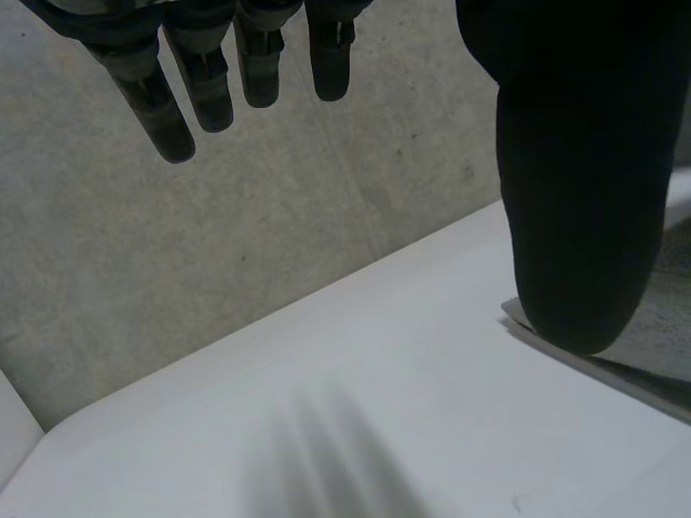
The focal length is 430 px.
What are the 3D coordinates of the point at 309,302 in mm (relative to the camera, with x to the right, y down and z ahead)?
(-59, 63, 671)

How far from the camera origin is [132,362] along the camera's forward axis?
2.088 feet

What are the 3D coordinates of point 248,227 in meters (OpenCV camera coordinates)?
(-0.152, -0.055, 0.661)

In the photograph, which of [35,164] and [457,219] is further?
[457,219]

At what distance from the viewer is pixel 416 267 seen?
25.77 inches

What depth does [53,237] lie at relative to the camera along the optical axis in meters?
0.584

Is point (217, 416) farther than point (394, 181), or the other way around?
point (394, 181)

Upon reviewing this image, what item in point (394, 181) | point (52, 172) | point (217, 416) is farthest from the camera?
point (394, 181)

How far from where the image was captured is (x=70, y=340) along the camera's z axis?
0.608 metres

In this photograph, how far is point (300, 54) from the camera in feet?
2.135

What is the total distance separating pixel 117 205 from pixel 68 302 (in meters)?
0.155

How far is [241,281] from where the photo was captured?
669 millimetres

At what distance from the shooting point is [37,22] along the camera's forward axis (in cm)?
54.7

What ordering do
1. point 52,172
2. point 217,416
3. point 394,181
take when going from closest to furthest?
1. point 217,416
2. point 52,172
3. point 394,181

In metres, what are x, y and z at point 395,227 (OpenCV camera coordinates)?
(0.085, -0.061, 0.735)

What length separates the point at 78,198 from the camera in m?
0.587

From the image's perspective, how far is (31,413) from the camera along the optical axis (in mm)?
602

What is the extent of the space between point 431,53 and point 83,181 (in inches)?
22.76

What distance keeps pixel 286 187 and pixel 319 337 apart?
0.251 m

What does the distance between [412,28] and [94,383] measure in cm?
75.0

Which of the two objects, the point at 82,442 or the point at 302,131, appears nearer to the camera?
the point at 82,442

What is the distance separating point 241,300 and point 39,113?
37.3 centimetres

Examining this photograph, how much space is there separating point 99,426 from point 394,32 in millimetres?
723
